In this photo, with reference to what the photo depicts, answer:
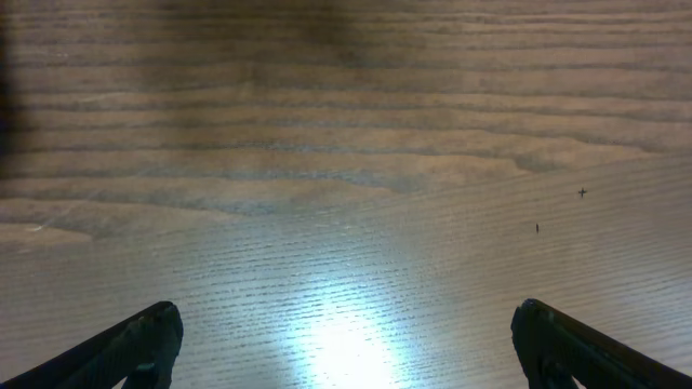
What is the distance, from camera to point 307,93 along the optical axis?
0.187 meters

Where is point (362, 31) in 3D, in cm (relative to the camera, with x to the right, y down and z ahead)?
(0.8, -8.7, 18.7)

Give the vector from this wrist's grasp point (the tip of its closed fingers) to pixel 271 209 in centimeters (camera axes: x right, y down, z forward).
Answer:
(-4.1, -2.6, 9.8)

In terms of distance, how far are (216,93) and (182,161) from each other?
39 millimetres

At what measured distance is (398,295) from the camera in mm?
216

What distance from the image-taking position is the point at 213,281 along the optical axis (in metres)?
0.194

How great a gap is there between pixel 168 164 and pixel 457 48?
17.0 cm

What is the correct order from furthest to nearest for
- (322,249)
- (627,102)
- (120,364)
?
(627,102)
(322,249)
(120,364)

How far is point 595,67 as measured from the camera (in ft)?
0.705

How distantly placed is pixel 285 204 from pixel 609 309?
0.783 ft

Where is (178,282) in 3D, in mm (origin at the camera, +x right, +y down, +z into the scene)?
(-92, 48, 190)

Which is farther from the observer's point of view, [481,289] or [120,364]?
[481,289]

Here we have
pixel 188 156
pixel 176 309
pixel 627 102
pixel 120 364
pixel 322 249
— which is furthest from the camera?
pixel 627 102

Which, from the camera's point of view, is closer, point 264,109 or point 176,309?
point 176,309

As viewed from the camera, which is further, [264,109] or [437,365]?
[437,365]

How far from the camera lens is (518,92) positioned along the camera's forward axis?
0.209 meters

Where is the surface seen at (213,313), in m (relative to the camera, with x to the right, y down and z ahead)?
(-0.076, 0.067, 0.197)

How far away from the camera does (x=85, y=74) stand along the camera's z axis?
0.167 meters

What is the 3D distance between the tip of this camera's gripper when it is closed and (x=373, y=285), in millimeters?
119

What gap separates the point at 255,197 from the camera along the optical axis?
0.625 ft

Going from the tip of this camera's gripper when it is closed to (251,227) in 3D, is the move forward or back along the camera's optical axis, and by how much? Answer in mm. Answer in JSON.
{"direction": "forward", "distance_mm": 98}

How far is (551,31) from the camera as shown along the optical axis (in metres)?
0.206

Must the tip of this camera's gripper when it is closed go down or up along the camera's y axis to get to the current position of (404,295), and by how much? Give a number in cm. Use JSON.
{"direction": "down", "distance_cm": 2.8}

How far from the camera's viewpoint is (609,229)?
0.236 meters

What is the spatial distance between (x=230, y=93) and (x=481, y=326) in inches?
8.24

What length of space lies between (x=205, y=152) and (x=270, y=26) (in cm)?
7.3
